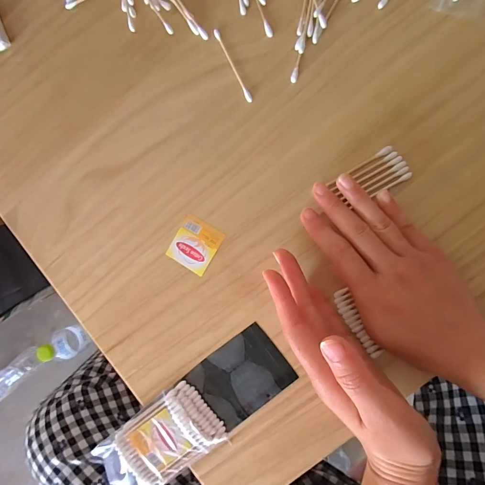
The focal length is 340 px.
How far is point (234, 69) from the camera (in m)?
0.288
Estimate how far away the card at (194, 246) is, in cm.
29.7
